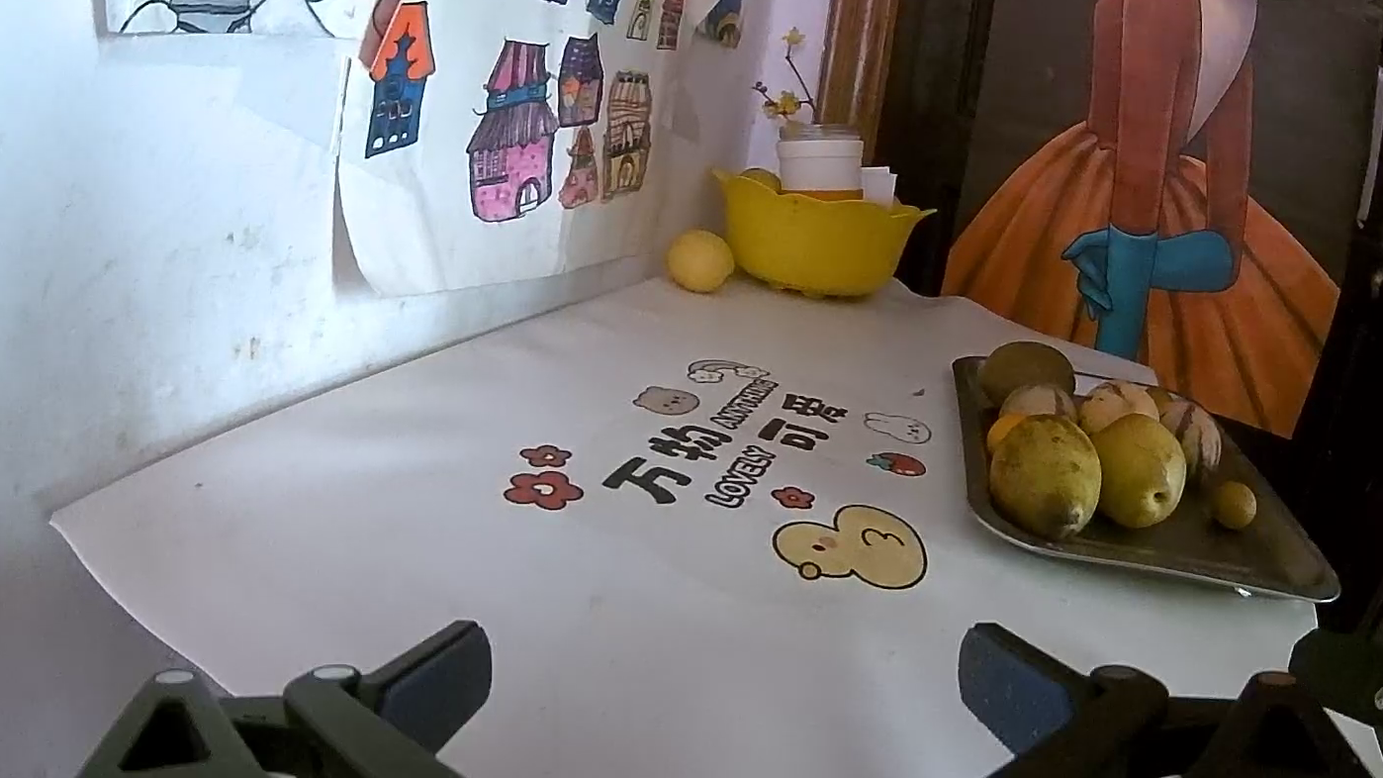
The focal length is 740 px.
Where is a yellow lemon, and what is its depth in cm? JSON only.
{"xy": [698, 262], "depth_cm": 61.2}
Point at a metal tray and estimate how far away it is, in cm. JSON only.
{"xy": [1182, 557], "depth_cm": 28.1}
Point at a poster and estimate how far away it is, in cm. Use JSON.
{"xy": [501, 128], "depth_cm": 38.5}
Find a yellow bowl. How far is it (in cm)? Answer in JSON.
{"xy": [786, 240], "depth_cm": 63.6}
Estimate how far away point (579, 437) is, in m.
0.336
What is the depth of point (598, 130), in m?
0.474
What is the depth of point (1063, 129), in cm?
84.2
